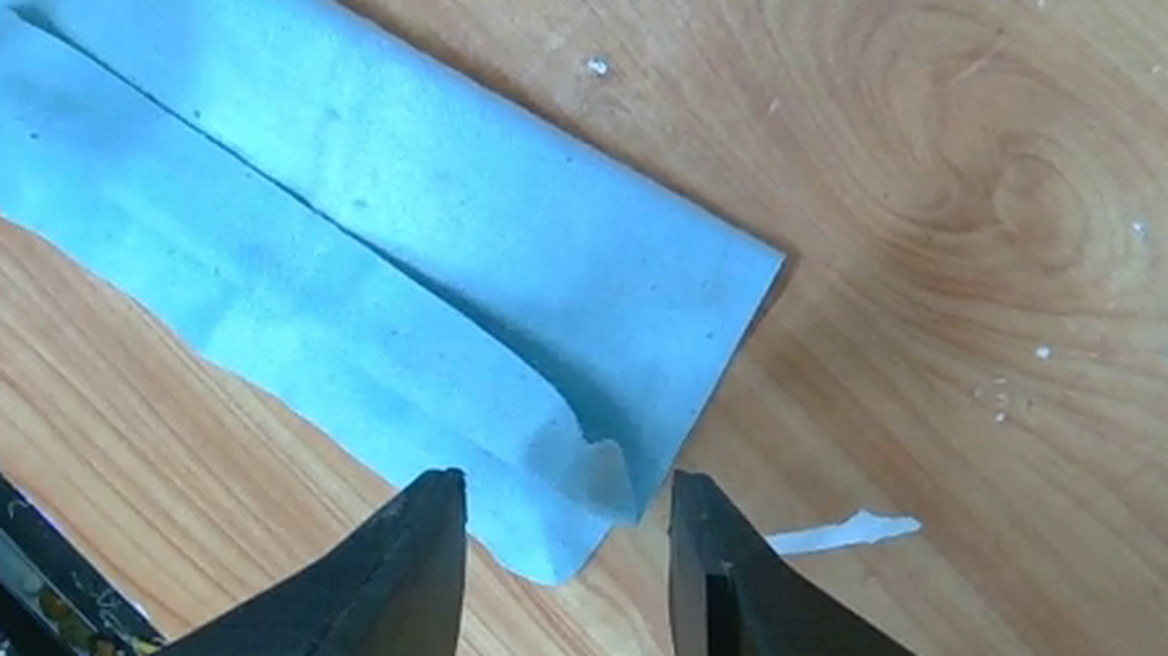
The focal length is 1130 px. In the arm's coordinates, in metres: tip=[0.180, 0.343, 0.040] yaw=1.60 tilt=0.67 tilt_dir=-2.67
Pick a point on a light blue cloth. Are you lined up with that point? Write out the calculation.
Light blue cloth: pixel (484, 301)
Going straight down, the gripper lands at: (613, 451)
Error right in the image ~ -0.020 m
Error up in the image ~ 0.022 m
Image right, in the arm's axes = (cos(yaw), sin(yaw)) = (cos(1.60), sin(1.60)) = (-0.029, 1.000)
Image up, in the arm's axes = (-sin(yaw), cos(yaw)) = (-1.000, -0.029)
Move = error right * image right + error up * image up = -0.020 * (-0.029, 1.000) + 0.022 * (-1.000, -0.029) = (-0.021, -0.021) m
New position = tip + move = (0.180, 0.343) + (-0.021, -0.021) = (0.159, 0.322) m
Length of the move = sqrt((-0.021)**2 + (-0.021)**2) = 0.030 m
Lined up (within 0.02 m)? 0.030 >= 0.02, so no
